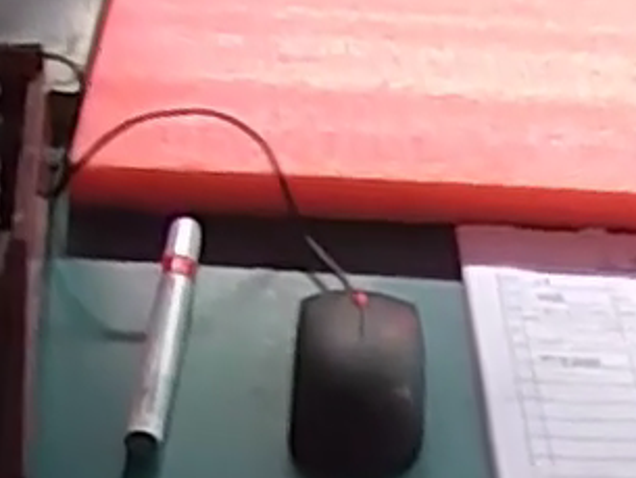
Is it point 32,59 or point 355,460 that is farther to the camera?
point 32,59

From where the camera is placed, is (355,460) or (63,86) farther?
(63,86)

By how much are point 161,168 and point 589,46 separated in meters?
0.258

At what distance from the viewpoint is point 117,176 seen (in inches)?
24.47

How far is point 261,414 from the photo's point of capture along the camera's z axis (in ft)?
1.769

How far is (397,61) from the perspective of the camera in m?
0.715

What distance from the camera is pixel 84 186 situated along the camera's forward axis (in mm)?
626

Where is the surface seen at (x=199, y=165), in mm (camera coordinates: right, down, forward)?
(-57, -35, 626)

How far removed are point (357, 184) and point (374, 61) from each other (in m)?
0.111

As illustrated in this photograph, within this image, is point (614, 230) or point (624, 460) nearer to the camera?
point (624, 460)

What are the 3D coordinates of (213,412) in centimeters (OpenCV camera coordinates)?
(-4.4, 7.2, 54.2)

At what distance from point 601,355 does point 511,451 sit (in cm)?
7.1

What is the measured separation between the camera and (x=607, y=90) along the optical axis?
691 millimetres

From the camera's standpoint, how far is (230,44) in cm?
71.1

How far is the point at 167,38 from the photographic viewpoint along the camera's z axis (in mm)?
708

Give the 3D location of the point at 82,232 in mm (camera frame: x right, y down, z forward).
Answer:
(-111, -3, 612)

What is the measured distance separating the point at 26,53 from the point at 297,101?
0.136 m

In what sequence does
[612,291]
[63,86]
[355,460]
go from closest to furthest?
[355,460] → [612,291] → [63,86]

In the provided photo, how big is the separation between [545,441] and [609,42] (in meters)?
0.280

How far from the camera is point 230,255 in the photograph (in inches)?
23.84

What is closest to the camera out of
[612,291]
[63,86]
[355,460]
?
[355,460]

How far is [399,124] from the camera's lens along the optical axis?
648 millimetres

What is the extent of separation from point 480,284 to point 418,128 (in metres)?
0.092
